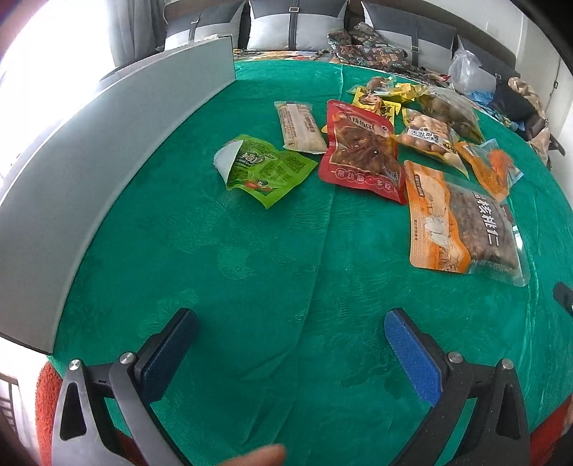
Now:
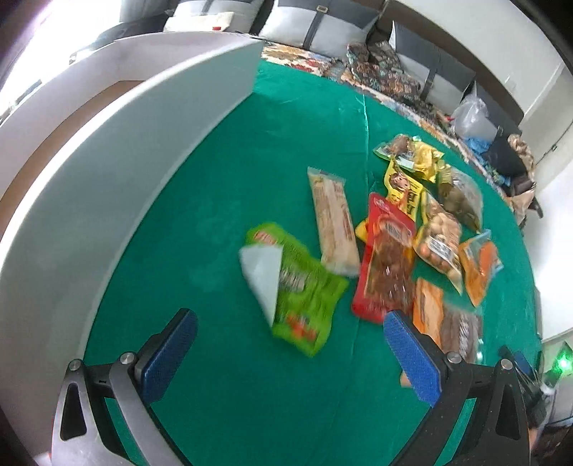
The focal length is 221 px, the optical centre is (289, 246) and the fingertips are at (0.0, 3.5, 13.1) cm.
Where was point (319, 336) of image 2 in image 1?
[277, 190]
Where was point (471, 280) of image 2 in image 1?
[483, 175]
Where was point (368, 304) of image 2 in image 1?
[337, 170]
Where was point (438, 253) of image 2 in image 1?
[423, 138]
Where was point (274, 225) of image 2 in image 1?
[241, 135]
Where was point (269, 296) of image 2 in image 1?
[226, 167]
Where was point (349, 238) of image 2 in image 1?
[311, 131]
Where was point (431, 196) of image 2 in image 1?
[412, 110]
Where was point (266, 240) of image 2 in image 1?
[231, 142]
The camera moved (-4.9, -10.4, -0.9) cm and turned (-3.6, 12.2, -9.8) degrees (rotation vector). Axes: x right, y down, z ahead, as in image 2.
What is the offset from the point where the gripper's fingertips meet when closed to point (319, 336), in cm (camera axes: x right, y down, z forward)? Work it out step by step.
In image 1: (277, 190)
Lens distortion: small
Corrected for the turn = (277, 190) rotated by (3.6, -12.2, 9.8) degrees = (240, 168)
Shift in y = 168 - 336 = -168 px
Pixels from centre = 168 - 246 = -78 px
Depth = (focal length * move down - pixels from centre * move ahead) / shift = (221 * (-10.4) - (-78) * (-0.9)) / (-168) = (-2298.4 - 70.2) / (-168) = -2368.6 / (-168) = 14.1 cm
Right of the camera ~ 2.1 cm
Down from the camera ~ 6.1 cm
From the fingertips = (right, down, depth) - fingertips = (2.1, 6.1, 14.1) - (0.0, 3.5, 13.1) = (2.1, 2.6, 1.0) cm
Between the fingers? no
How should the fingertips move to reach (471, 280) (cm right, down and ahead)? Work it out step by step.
In image 1: (483, 175)
Lens distortion: too large to triangulate
Depth ~ 22.1 cm
Right of the camera ~ 24.7 cm
Down from the camera ~ 4.6 cm
From the fingertips = (right, down, depth) - fingertips = (24.7, 4.6, 22.1) - (0.0, 3.5, 13.1) = (24.7, 1.1, 9.0) cm
Between the fingers? no
